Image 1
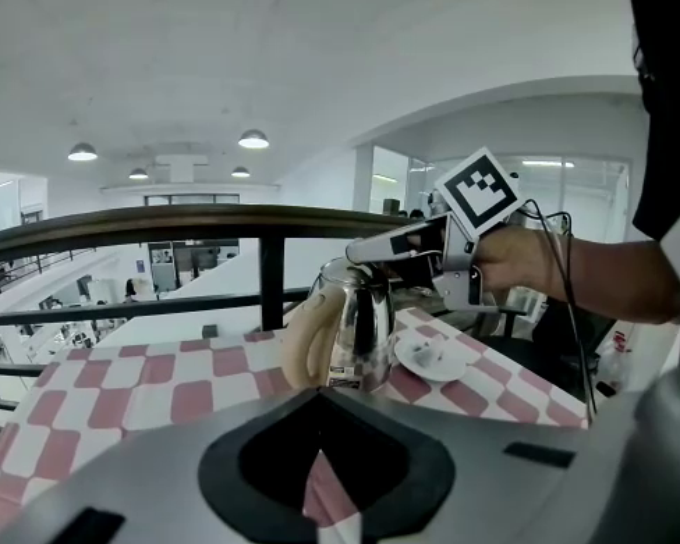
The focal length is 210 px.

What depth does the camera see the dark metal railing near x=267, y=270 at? roughly 0.50 m
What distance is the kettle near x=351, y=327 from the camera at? roughly 0.26 m
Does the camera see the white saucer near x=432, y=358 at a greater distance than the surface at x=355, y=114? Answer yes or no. no
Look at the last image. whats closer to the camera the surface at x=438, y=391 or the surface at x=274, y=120 the surface at x=438, y=391
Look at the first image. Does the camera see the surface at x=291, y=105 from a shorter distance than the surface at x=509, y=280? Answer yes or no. no
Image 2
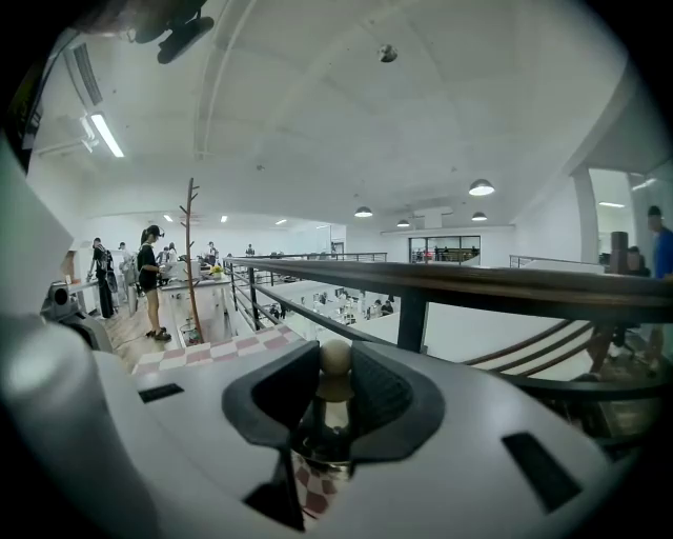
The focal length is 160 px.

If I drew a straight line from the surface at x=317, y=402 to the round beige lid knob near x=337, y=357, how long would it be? roughly 0.04 m
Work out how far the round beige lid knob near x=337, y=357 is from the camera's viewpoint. roughly 0.10 m
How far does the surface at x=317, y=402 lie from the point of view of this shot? roughly 0.09 m
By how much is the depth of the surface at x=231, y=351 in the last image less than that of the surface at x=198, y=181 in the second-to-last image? 4.53 m
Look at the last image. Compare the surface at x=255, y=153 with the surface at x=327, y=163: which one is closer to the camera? the surface at x=255, y=153
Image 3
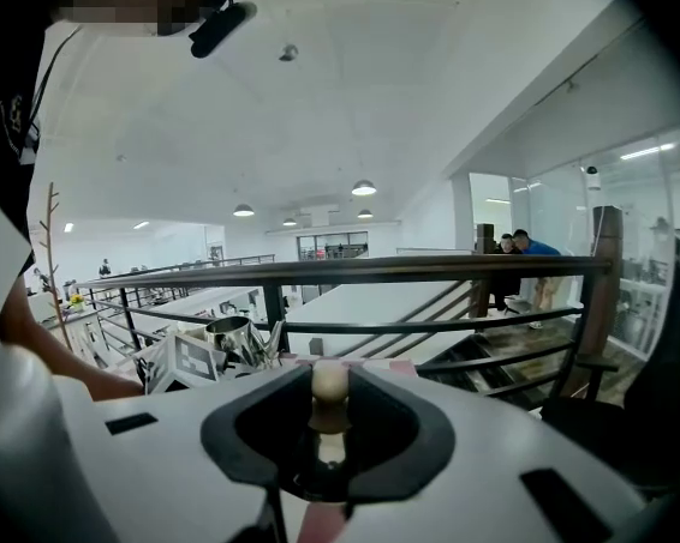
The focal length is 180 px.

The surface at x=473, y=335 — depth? roughly 1.87 m
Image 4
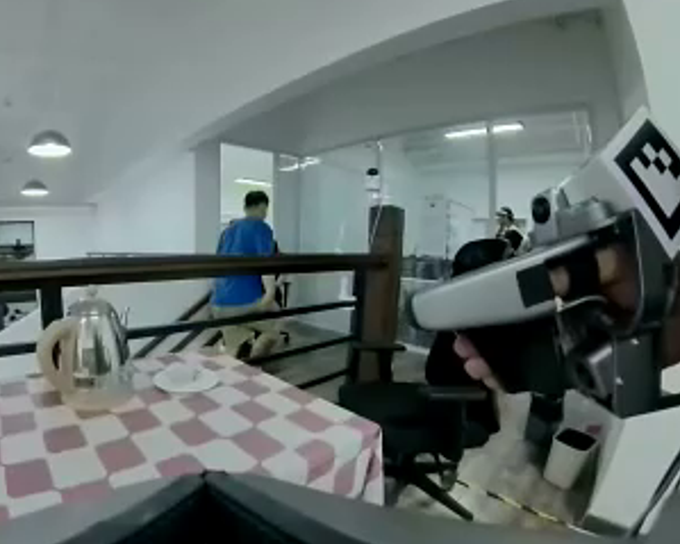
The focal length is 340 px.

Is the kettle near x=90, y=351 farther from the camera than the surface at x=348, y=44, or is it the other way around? the surface at x=348, y=44
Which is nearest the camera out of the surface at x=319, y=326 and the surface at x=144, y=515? the surface at x=144, y=515
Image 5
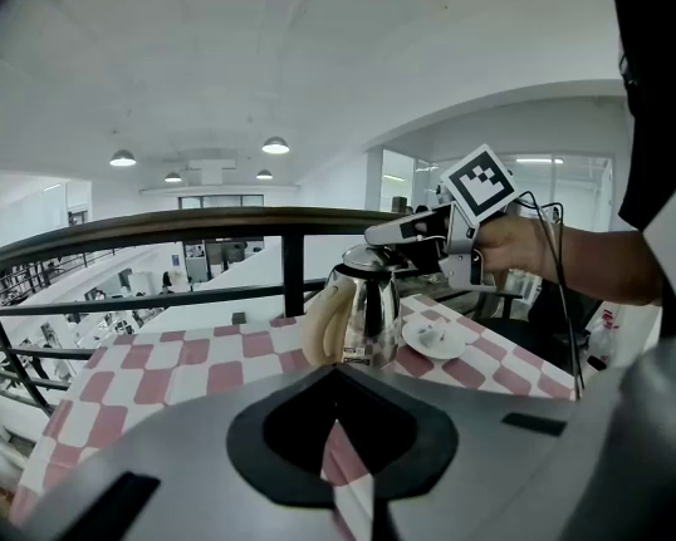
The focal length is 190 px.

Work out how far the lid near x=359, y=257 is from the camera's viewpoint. roughly 0.28 m
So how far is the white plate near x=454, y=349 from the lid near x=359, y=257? roughly 0.32 m
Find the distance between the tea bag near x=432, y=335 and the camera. roughly 0.42 m
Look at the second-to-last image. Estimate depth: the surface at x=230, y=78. roughly 2.55 m
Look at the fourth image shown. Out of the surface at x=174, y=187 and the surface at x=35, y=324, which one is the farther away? the surface at x=174, y=187
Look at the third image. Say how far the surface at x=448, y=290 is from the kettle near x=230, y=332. roughly 2.20 m
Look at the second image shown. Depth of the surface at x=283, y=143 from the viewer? roughly 2.86 m
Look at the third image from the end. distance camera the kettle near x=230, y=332 roughly 0.31 m
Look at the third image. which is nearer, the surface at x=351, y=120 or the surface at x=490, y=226 the surface at x=490, y=226
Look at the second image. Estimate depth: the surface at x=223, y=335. roughly 1.82 m
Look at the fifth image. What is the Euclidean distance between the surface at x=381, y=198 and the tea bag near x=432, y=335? roughly 3.72 m
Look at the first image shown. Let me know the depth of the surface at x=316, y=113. roughly 3.22 m
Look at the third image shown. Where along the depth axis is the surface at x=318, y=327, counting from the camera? roughly 0.61 m
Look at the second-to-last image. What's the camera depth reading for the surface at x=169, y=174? roughly 3.77 m
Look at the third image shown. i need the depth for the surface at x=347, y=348 roughly 2.18 m
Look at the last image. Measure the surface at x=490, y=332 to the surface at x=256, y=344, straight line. roughly 0.61 m
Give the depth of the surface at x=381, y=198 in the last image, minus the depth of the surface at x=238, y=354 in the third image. 3.39 m
